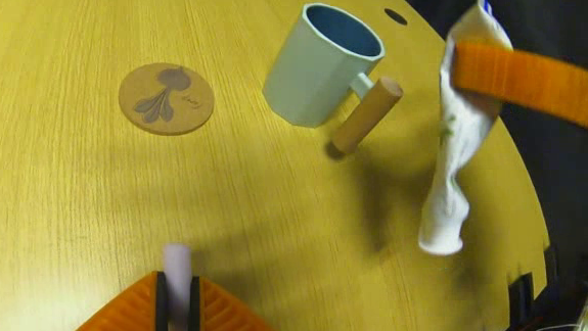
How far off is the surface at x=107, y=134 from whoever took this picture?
about 22.2 cm
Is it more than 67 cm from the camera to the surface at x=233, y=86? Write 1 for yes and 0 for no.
0
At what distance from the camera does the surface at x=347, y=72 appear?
about 25.0 cm
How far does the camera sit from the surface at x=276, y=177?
about 27.1 cm
